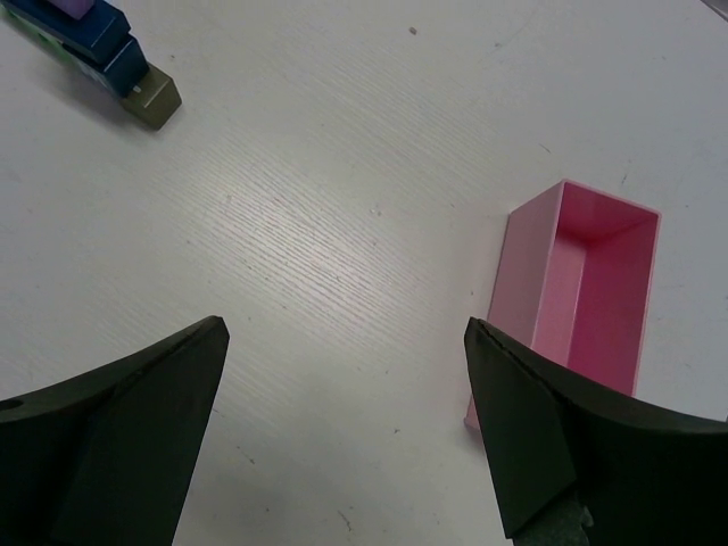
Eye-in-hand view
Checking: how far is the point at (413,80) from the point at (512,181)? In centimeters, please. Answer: About 11.3 centimeters apart.
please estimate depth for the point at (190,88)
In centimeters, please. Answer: 32.1 centimeters, roughly.
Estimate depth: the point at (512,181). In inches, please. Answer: It's 14.0 inches away.
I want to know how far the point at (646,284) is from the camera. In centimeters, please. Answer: Maybe 28.4 centimeters.
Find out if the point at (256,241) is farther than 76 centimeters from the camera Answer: no
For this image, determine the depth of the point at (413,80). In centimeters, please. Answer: About 35.3 centimeters.
